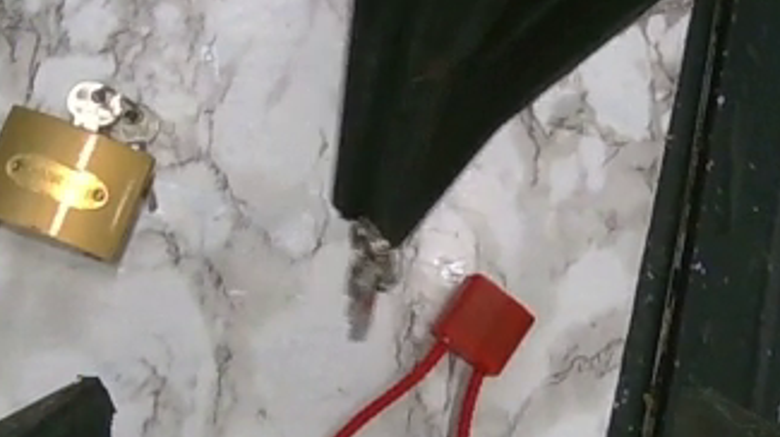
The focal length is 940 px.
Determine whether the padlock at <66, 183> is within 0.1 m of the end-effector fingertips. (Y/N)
N.
